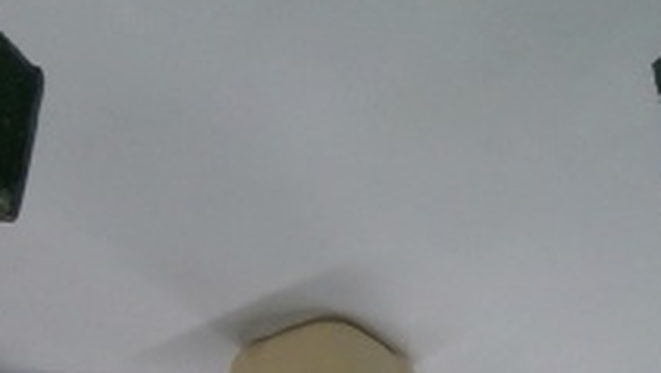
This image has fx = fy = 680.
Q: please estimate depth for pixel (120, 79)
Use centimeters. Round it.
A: 23cm.
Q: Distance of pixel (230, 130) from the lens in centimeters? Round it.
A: 25cm.
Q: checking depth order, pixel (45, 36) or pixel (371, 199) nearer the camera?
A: Pixel (45, 36).
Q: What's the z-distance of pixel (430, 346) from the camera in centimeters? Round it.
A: 35cm.
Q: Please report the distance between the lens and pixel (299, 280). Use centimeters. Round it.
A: 32cm.
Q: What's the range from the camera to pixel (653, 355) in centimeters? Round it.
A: 34cm.
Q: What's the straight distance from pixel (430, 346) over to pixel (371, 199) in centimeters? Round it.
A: 12cm.
